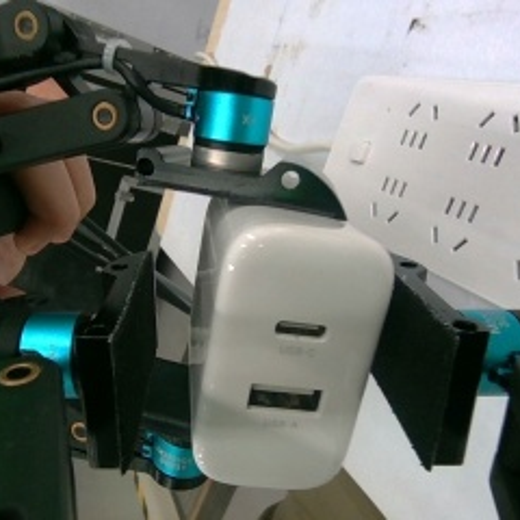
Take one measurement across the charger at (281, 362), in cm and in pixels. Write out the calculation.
Physical size ≈ 4.0 cm
Edges: (261, 487), (305, 215)
Size in the image = √((305 - 261)² + (487 - 215)²) = 276 px
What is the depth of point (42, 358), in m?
0.078
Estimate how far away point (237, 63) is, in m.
0.491
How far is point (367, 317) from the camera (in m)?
0.061
